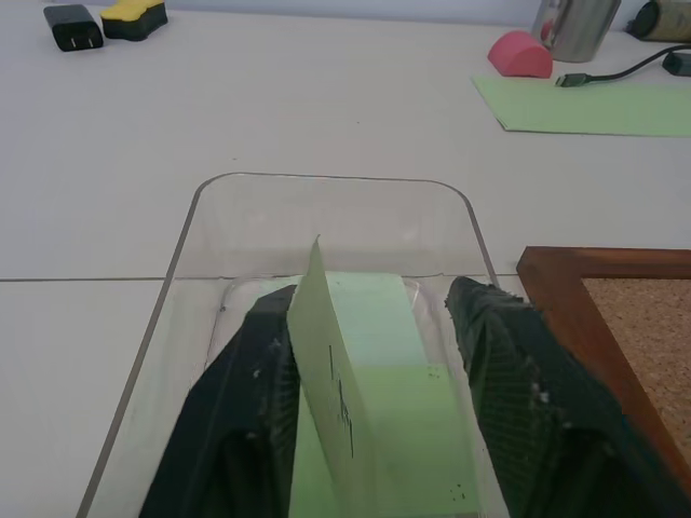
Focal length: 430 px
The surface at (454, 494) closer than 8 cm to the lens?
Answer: no
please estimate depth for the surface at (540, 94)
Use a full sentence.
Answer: The camera sees the surface at (540, 94) at a depth of 39.4 cm.
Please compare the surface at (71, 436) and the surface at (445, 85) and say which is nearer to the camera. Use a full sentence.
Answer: In this photo, of the surface at (71, 436) and the surface at (445, 85), the one closer to the camera is the surface at (71, 436).
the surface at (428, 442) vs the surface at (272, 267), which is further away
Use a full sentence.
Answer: Of the pair the surface at (428, 442) and the surface at (272, 267), the one farther out is the surface at (272, 267).
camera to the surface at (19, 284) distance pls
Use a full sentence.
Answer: The surface at (19, 284) has a depth from the camera of 21.1 cm.
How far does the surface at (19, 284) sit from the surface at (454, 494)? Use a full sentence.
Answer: The Euclidean distance from the surface at (454, 494) to the surface at (19, 284) measures 22.1 cm.
